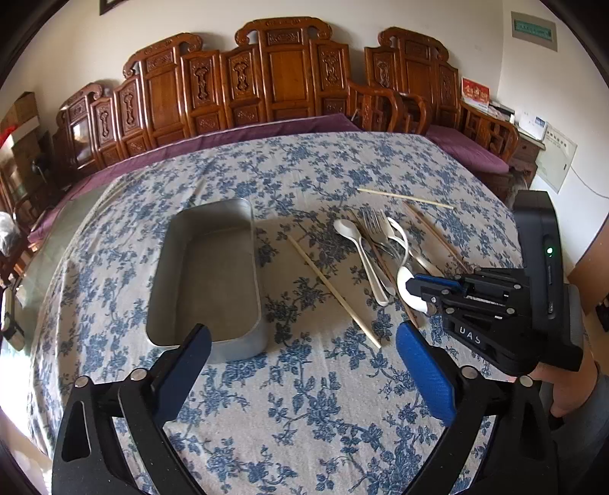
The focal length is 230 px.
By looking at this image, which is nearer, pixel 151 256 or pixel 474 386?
pixel 474 386

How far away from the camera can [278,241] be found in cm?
33.0

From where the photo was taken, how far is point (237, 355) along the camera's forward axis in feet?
0.672

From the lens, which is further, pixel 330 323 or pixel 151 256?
pixel 151 256

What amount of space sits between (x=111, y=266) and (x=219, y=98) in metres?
1.096

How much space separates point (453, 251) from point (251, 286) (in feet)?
0.976

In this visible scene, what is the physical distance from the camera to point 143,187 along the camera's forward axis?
48.3 centimetres

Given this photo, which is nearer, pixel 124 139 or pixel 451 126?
pixel 124 139

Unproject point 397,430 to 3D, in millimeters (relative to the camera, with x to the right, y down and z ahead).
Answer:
(87, 160, 163)

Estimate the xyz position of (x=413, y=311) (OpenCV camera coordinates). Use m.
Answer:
(0.128, 0.061, 0.248)

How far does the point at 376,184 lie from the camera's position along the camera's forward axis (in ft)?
1.390

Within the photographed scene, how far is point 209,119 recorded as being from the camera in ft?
3.390

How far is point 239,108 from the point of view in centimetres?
102.8

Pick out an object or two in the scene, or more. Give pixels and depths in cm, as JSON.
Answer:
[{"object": "rectangular matte metal tray", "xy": [208, 274], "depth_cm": 29.2}]

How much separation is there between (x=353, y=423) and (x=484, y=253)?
1.061 ft

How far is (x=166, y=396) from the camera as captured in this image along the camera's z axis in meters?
0.064

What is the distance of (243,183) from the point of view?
441mm

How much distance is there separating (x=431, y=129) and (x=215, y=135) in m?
1.157
